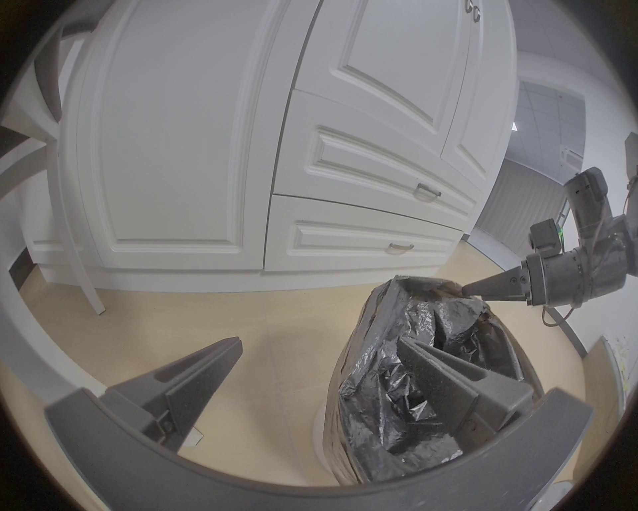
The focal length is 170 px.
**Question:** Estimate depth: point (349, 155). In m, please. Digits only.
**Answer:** 0.297

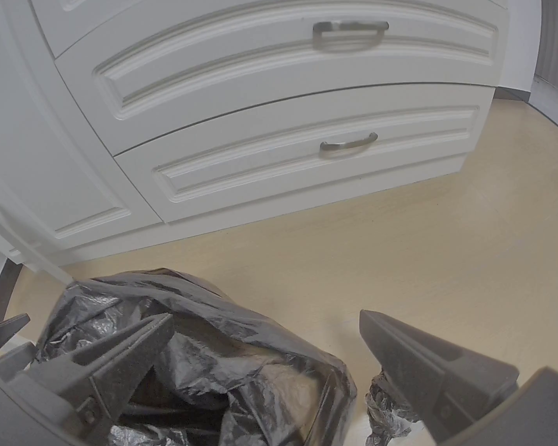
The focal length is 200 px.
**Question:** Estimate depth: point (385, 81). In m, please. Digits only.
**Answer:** 0.257

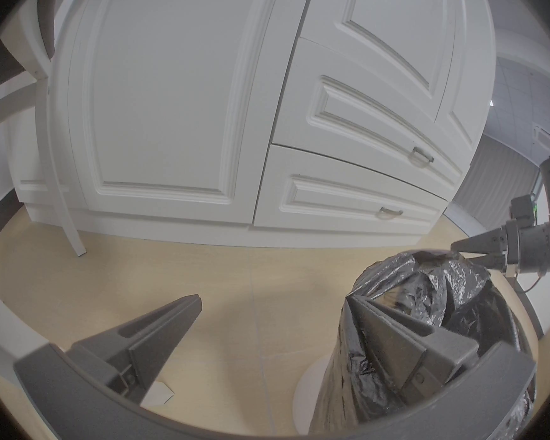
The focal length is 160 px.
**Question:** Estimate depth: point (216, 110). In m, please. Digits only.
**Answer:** 0.214

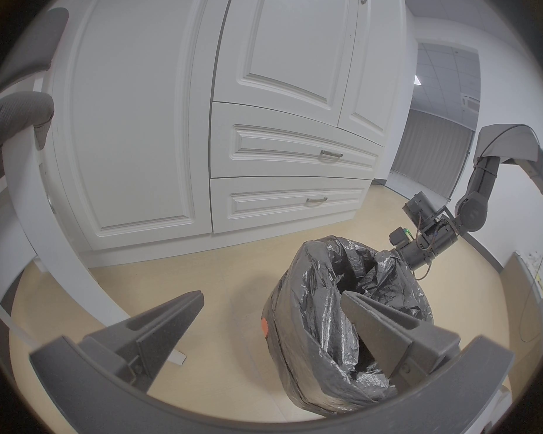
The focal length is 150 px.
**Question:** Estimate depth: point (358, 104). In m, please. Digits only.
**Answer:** 0.427

